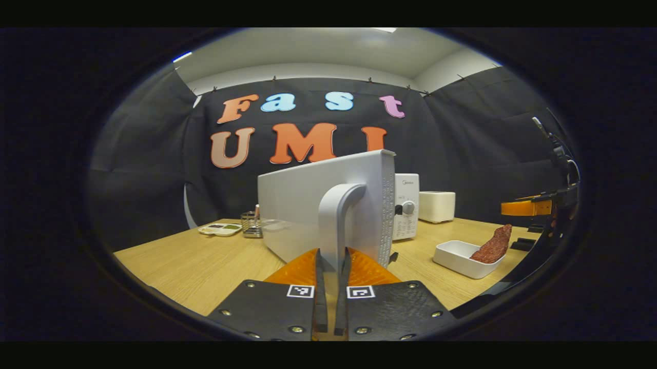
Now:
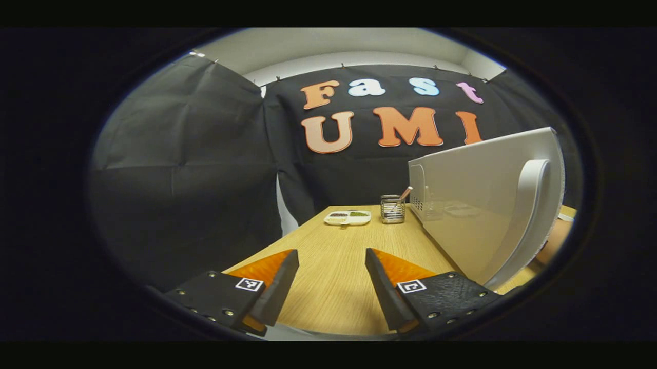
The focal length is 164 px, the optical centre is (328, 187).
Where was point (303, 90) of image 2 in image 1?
[225, 103]
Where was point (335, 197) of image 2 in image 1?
[231, 210]
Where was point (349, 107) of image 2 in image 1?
[254, 123]
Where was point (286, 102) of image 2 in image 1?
[208, 115]
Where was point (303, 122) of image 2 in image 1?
[212, 136]
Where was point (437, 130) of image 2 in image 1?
[333, 147]
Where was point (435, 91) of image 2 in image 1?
[348, 106]
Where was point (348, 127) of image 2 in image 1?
[246, 144]
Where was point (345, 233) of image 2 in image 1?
[207, 241]
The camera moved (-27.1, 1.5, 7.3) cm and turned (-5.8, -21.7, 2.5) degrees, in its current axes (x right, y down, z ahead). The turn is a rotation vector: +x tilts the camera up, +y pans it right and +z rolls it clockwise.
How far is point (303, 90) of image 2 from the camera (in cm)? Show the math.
In image 1: (225, 103)
Lens distortion: too large to triangulate
Depth by eye: about 95.4 cm
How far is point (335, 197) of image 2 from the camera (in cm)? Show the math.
In image 1: (231, 210)
Lens distortion: too large to triangulate
Depth by eye: about 100.3 cm
